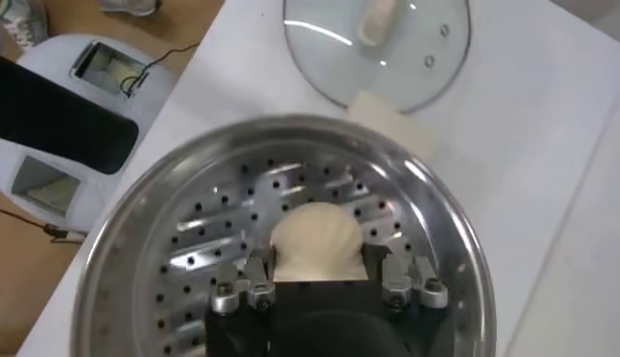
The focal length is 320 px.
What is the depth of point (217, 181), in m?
0.285
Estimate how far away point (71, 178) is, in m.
1.017
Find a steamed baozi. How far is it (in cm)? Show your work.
Position in the image: (315, 243)
Edges: (270, 244), (362, 239)
Apparent size = sqrt((362 - 270)**2 + (244 - 239)**2) = 92 px
Physical size ~ 6.8 cm
Depth = focal length * physical size / apparent size = 320 * 6.8 / 92 = 23.7 cm
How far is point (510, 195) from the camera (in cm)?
47.5
